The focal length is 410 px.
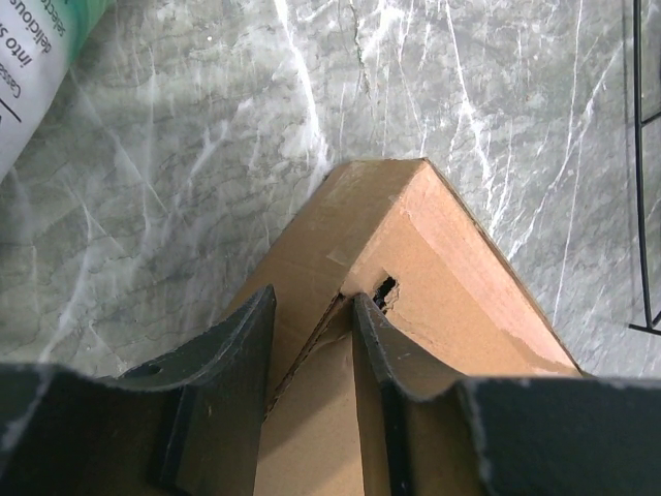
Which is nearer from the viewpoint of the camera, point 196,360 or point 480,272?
point 196,360

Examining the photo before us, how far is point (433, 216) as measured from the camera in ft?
0.525

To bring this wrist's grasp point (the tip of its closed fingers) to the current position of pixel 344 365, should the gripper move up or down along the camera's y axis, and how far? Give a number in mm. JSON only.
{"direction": "down", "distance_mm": 24}

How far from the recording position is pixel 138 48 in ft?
0.495

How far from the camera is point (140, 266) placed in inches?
6.36

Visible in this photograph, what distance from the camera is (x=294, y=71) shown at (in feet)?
0.612

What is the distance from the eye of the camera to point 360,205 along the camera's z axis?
0.159 metres

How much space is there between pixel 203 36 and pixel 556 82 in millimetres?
264

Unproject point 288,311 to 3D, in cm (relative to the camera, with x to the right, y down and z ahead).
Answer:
(-1.5, 2.2, 14.8)

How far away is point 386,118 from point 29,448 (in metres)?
0.213

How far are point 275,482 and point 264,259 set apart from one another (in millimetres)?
90

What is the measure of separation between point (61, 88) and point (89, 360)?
10.1cm

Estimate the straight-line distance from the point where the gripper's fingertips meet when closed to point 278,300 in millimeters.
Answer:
15

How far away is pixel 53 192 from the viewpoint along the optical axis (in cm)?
14.3

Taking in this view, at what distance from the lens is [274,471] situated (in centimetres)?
13.7

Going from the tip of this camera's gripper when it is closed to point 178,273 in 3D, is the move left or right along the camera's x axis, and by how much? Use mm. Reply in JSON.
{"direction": "left", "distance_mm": 58}

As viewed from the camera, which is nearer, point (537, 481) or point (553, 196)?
point (537, 481)

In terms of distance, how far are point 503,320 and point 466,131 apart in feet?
0.403

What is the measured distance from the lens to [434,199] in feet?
0.522

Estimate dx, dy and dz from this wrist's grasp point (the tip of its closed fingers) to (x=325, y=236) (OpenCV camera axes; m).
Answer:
(0.005, -0.023, 0.011)

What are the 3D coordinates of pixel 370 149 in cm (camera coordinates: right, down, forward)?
(2.2, -5.4, 21.6)

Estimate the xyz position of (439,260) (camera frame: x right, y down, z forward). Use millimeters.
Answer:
(45, 4, 166)

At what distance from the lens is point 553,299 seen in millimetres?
340

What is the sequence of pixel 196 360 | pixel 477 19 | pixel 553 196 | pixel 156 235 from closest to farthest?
1. pixel 196 360
2. pixel 156 235
3. pixel 477 19
4. pixel 553 196

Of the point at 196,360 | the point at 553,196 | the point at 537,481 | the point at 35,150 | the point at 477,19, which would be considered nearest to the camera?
the point at 537,481

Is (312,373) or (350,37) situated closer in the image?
(312,373)

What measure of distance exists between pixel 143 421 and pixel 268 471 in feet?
0.337
